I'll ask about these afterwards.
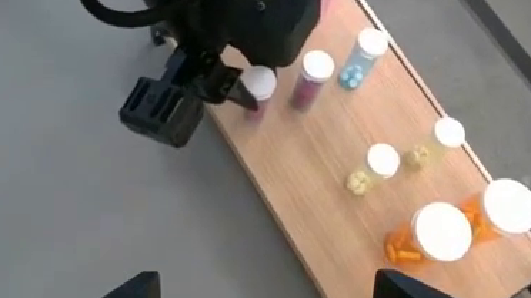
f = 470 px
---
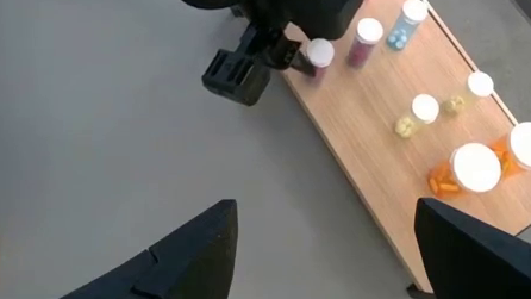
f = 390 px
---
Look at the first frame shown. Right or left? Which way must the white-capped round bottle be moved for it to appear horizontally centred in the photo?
Left
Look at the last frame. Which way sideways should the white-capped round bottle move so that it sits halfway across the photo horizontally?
Left
